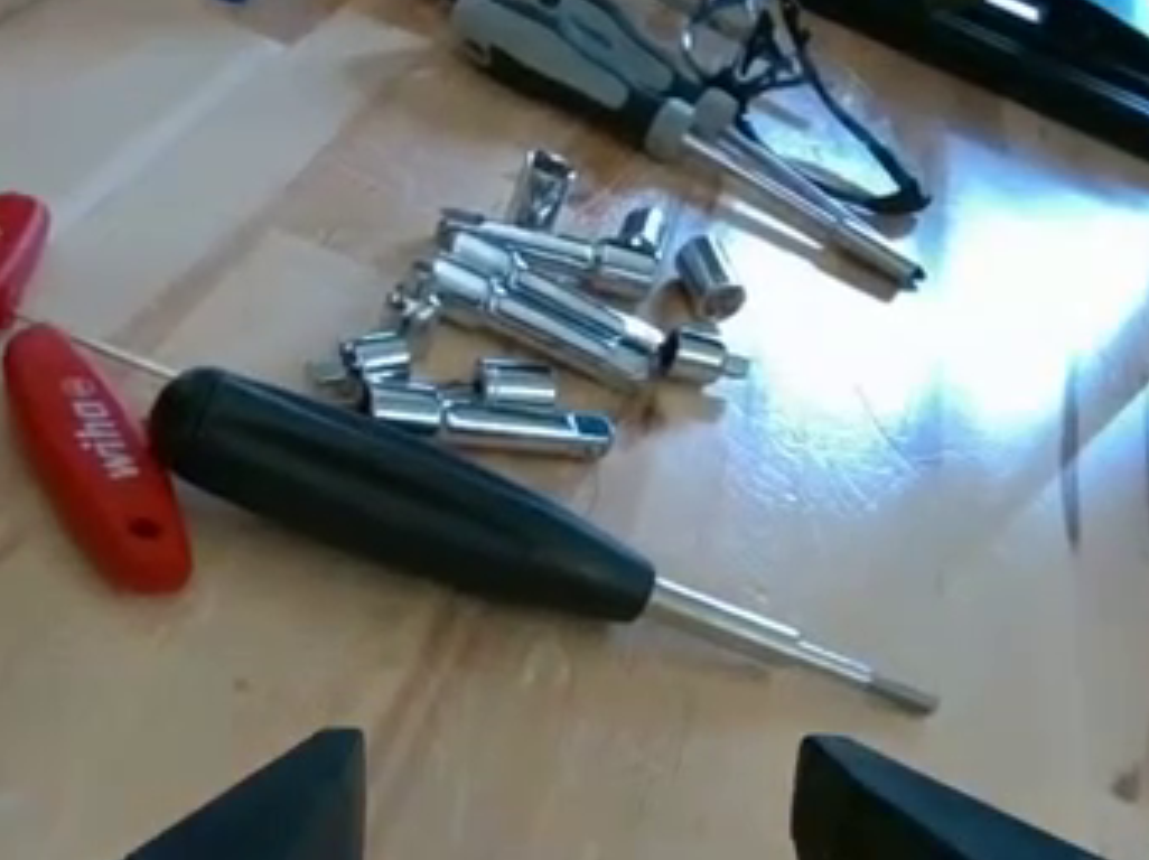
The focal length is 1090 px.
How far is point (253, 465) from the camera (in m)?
0.237
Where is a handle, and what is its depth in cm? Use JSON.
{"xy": [307, 465], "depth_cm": 23.9}
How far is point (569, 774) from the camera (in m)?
0.235
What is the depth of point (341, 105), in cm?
38.9
